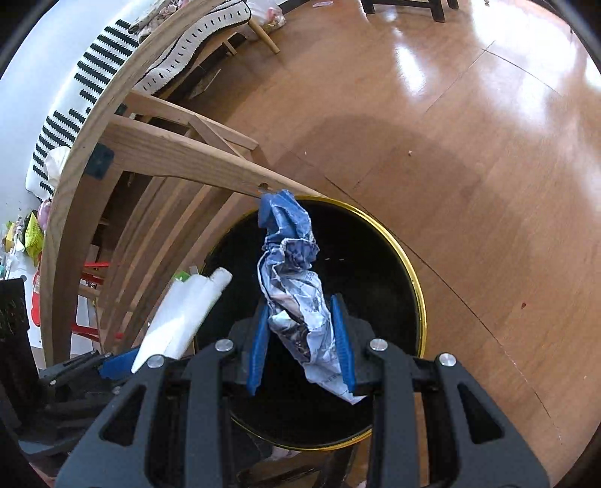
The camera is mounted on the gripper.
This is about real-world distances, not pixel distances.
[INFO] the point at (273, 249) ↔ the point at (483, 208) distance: 48.5 centimeters
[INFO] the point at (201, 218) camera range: 38.1 centimeters
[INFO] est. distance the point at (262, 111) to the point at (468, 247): 81.9 centimeters
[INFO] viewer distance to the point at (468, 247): 38.2 centimeters
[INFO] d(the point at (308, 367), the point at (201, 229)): 35.0 centimeters
